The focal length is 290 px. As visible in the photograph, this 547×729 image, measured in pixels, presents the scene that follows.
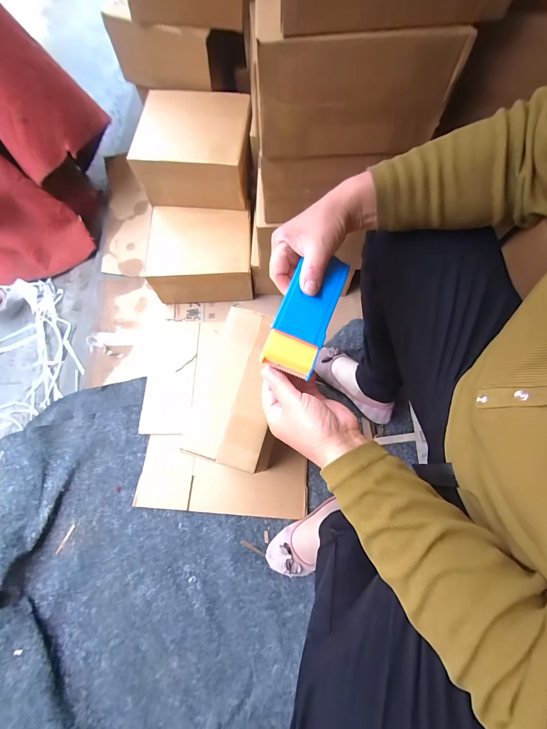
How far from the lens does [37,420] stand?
761mm

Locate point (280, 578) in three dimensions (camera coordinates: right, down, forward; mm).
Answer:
(15, 457, 610)

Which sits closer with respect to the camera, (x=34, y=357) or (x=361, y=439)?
(x=361, y=439)

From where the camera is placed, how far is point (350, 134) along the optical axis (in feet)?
1.431

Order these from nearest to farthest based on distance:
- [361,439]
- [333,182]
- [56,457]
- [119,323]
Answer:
[361,439], [333,182], [56,457], [119,323]

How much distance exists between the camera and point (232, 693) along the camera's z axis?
563 mm

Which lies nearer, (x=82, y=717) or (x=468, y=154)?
(x=468, y=154)

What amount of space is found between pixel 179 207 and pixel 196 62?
36.1 cm

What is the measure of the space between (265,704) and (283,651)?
90mm

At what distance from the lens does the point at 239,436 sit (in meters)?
0.444

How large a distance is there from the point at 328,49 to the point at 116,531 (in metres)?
0.931

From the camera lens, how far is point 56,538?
64.9 cm

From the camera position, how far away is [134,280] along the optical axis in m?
0.884

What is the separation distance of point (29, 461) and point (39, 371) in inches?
10.54

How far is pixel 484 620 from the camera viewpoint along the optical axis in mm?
202

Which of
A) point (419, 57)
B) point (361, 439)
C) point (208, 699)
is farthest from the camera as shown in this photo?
point (208, 699)

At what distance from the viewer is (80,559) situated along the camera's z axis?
2.096ft

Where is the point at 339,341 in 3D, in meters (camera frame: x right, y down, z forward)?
(0.180, -0.062, 0.772)

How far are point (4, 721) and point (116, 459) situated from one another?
0.478m

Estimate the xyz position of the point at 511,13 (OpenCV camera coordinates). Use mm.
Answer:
(286, -422, 342)

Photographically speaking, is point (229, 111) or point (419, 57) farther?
point (229, 111)

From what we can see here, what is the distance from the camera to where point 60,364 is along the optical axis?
813 mm

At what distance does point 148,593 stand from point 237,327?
1.981 ft
